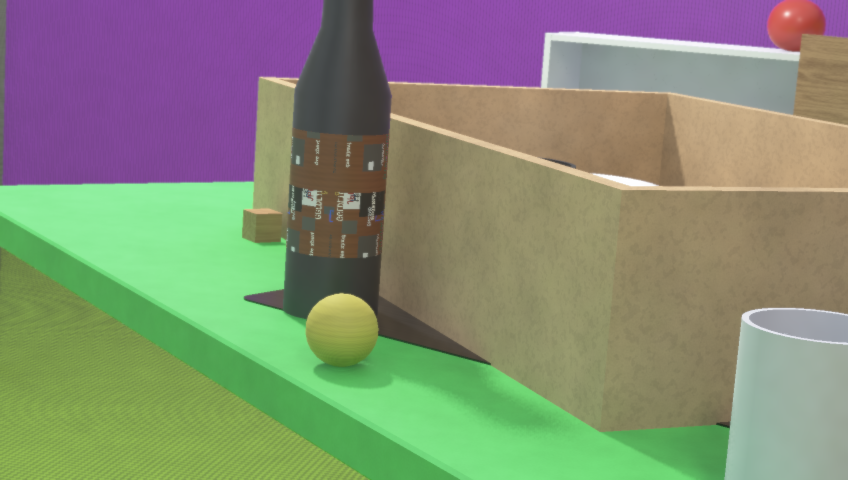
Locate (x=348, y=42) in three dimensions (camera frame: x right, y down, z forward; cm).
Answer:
(-4.5, -11.8, 91.9)

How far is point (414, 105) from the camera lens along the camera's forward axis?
131.7 cm

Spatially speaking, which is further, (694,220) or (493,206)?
(493,206)

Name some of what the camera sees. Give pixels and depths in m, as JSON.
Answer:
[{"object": "ball", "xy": [341, 330], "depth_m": 0.819}]

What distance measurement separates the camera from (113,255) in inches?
43.36

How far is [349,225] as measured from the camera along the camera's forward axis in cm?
92.9

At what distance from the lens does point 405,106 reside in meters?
1.314

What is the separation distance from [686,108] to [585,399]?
0.669 metres

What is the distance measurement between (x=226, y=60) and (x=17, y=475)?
1.750m

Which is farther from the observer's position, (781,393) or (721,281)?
(721,281)

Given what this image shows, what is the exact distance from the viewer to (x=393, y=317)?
37.84 inches

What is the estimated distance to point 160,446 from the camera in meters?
2.682

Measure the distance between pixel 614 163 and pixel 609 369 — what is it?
677 mm

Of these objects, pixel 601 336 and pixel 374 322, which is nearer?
pixel 601 336

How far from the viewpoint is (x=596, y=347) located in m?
0.754

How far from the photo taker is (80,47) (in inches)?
164.72

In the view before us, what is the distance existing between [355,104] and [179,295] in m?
0.180

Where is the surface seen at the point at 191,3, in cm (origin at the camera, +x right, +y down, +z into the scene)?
(-61.0, -62.1, 402.8)
